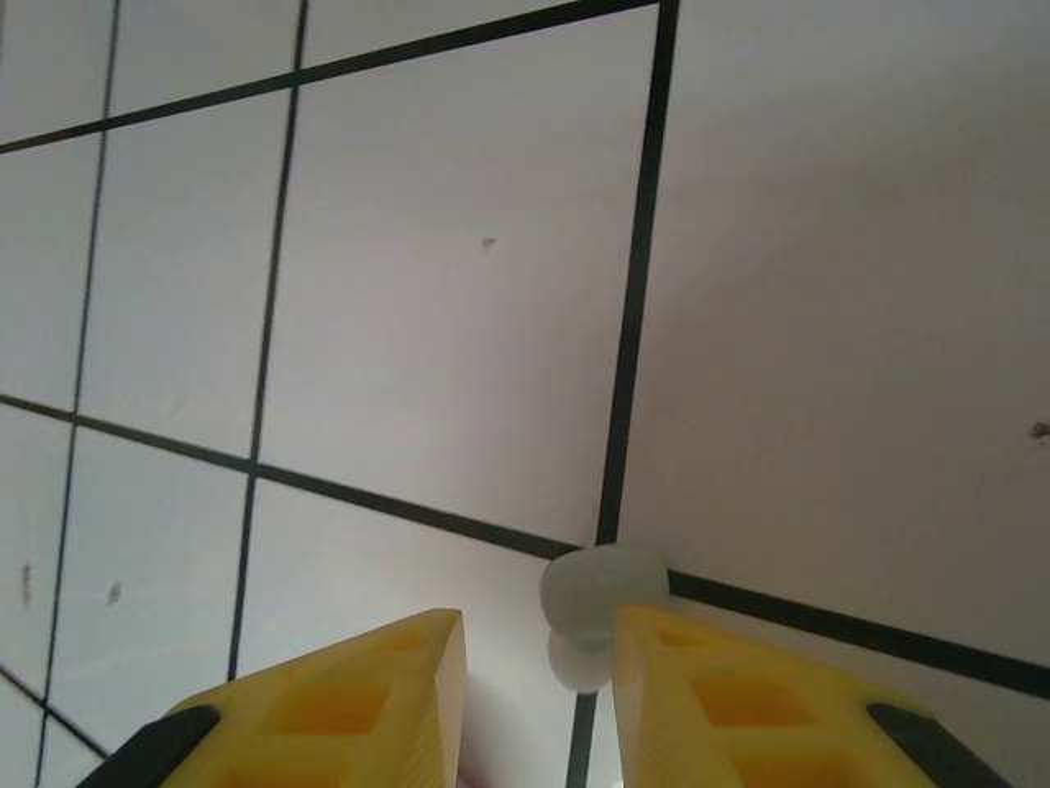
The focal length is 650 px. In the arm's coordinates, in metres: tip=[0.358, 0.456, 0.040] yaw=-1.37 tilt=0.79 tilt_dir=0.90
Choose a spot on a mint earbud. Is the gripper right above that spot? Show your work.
Mint earbud: pixel (601, 586)
Where the gripper would land: (581, 622)
Gap right in the picture ≈ 0.002 m
Gap up in the picture ≈ 0.006 m
Picture right, in the arm's axes = (cos(yaw), sin(yaw)) = (cos(-1.37), sin(-1.37)) = (0.199, -0.980)
Picture up, in the arm's axes = (-sin(yaw), cos(yaw)) = (0.980, 0.199)
Move = gap right * picture right + gap up * picture up = 0.002 * (0.199, -0.980) + 0.006 * (0.980, 0.199) = (0.006, -0.001) m
New position = tip + move = (0.358, 0.456) + (0.006, -0.001) = (0.364, 0.455) m
Distance to move = sqrt(0.006^2 + (-0.001)^2) = 0.006 m
Lined up (within 0.02 m)? 0.006 < 0.02, so yes
